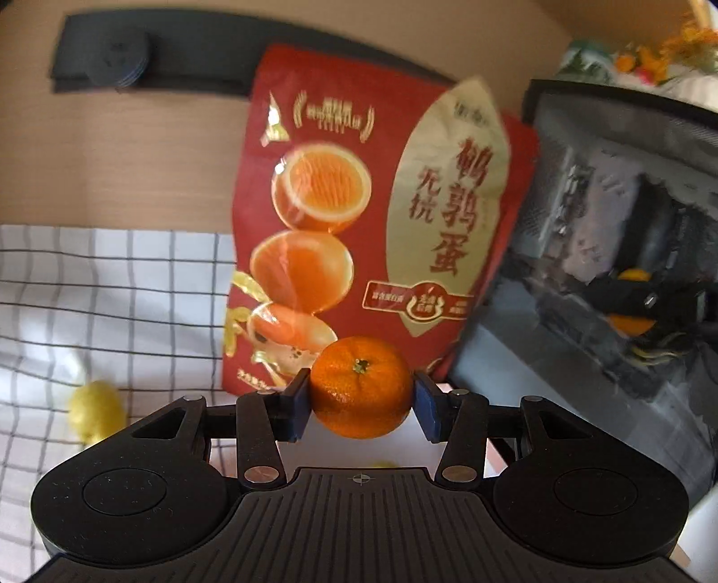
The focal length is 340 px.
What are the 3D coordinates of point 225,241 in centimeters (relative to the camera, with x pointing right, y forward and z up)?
(-14.0, 32.6, 5.6)

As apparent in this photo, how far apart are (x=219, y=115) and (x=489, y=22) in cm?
33.1

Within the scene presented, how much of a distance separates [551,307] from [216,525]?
39.9 centimetres

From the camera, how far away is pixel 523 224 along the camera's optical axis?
0.357 m

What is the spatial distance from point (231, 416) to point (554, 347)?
0.373m

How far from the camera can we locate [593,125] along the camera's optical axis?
0.233 m

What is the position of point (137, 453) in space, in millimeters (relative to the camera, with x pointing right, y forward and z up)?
(-50, 57, -36)

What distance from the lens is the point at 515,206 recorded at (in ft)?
1.013

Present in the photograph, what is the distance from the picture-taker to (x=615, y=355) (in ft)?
0.844

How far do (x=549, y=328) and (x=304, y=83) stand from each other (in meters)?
0.366

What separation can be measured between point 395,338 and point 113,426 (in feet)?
0.895

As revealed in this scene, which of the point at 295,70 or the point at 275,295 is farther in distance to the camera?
the point at 275,295

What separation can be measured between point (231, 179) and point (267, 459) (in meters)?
0.301

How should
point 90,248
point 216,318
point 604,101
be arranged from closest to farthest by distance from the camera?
1. point 604,101
2. point 90,248
3. point 216,318

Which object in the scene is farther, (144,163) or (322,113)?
(144,163)

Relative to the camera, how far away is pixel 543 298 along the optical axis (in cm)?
36.3

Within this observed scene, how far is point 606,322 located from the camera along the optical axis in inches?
10.62

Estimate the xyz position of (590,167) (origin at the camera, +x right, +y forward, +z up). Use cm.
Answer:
(22.2, 24.8, 12.4)

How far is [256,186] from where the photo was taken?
248 mm

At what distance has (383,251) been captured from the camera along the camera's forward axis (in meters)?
0.274

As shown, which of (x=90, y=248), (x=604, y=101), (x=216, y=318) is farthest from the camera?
(x=216, y=318)

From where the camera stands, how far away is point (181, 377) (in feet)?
1.027

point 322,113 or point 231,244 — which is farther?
point 231,244
